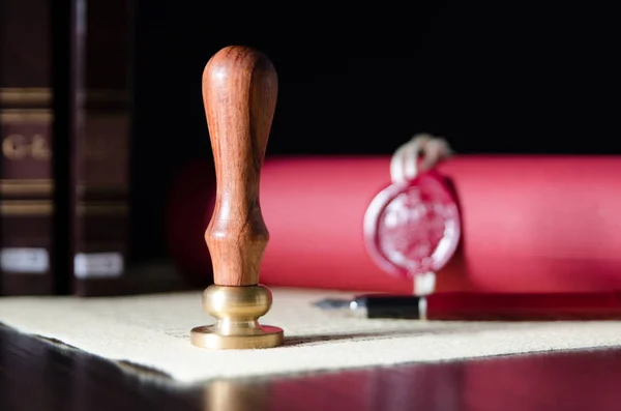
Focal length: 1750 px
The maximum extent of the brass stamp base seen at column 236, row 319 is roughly one inch.
